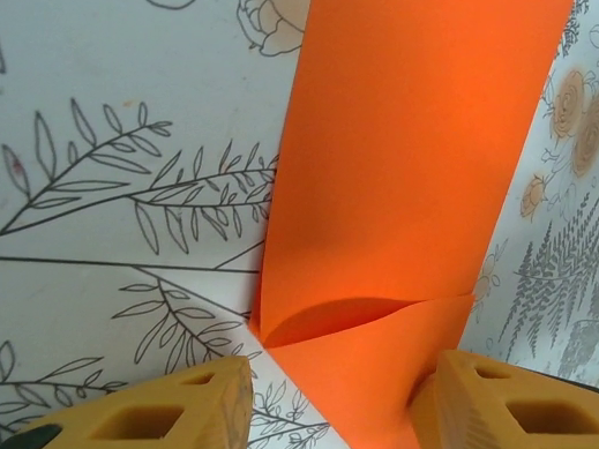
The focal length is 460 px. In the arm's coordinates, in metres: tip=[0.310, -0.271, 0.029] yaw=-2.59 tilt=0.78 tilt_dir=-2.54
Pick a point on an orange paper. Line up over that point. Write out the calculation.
Orange paper: pixel (435, 25)
Spot straight below the gripper: (287, 334)
Offset right in the image ≈ 0.048 m
Offset up in the image ≈ 0.065 m
Image right, in the arm's axes = (cos(yaw), sin(yaw)) = (cos(-2.59), sin(-2.59)) = (-0.852, -0.524)
Image up, in the arm's axes = (-sin(yaw), cos(yaw)) = (0.524, -0.852)
Move = offset right × image right + offset up × image up = 0.048 × (-0.852, -0.524) + 0.065 × (0.524, -0.852) = (-0.007, -0.081) m
Target = tip + move = (0.310, -0.271) + (-0.007, -0.081) = (0.303, -0.352) m
Length of the move = √((-0.007)² + (-0.081)²) = 0.081 m
Lined up before moving (within 0.02 m)? 0.081 ≥ 0.02, so no
